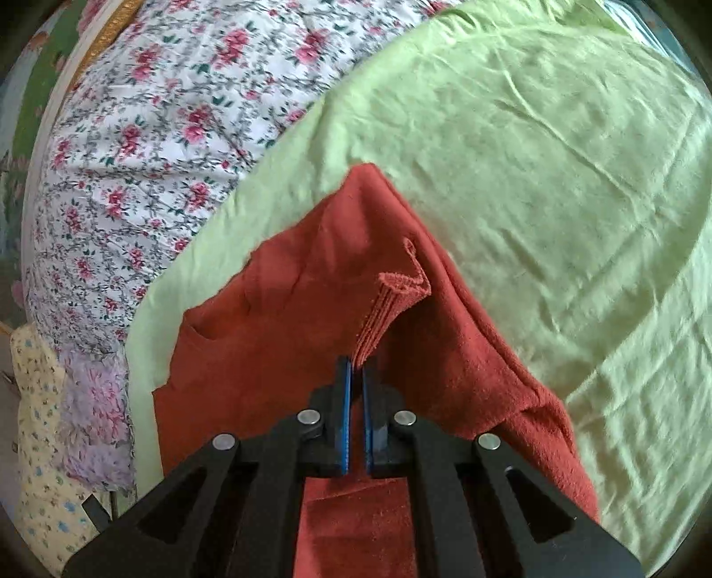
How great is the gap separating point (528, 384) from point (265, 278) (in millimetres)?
231

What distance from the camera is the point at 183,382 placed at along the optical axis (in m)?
0.30

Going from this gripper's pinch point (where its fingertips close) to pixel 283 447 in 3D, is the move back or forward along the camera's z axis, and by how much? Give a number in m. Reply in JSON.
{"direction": "back", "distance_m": 0.065}

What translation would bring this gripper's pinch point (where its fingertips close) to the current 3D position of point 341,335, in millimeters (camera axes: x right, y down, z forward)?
(-8, -8, 50)

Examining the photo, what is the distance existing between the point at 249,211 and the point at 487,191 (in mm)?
274

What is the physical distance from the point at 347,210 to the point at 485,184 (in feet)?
0.33

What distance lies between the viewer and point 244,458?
6.3 cm

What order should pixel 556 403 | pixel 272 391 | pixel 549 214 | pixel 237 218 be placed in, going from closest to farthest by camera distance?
1. pixel 556 403
2. pixel 549 214
3. pixel 272 391
4. pixel 237 218

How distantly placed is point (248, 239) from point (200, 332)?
0.433 ft

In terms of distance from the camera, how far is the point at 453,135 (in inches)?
7.51

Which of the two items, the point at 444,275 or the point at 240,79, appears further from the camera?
the point at 240,79

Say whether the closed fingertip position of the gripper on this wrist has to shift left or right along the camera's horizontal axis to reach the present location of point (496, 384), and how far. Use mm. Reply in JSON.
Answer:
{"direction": "right", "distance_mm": 63}

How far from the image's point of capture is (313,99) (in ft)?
0.90

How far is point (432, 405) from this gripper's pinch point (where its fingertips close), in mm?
43

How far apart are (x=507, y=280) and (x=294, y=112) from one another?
306 mm

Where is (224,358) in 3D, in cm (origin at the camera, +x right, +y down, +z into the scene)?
(-13.8, 7.1, 26.7)

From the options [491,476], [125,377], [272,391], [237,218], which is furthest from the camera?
[125,377]

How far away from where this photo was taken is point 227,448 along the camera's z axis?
0.06 metres

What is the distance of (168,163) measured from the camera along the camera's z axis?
0.880 ft

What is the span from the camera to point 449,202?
0.561ft

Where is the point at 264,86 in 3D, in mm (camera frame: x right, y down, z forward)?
(-106, -249, 248)

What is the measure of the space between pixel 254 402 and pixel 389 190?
0.668ft

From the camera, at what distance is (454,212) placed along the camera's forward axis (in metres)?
0.17

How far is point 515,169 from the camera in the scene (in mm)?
148

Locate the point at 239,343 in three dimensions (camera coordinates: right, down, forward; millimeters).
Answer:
(-117, 52, 263)

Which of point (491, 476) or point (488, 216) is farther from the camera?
point (488, 216)

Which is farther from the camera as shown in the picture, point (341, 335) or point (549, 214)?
point (341, 335)
